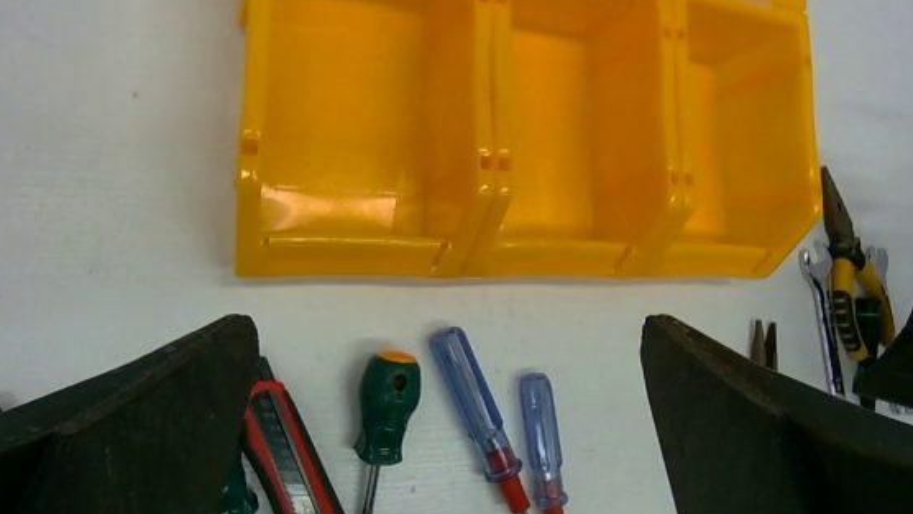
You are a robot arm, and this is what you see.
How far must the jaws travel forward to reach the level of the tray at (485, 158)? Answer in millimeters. 158 mm
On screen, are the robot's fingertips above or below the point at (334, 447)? Above
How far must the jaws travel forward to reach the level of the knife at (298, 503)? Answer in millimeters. 28 mm
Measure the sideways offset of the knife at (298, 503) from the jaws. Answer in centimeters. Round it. 8 cm left
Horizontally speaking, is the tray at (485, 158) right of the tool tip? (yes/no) Yes
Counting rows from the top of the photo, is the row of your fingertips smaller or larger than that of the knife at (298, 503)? Smaller
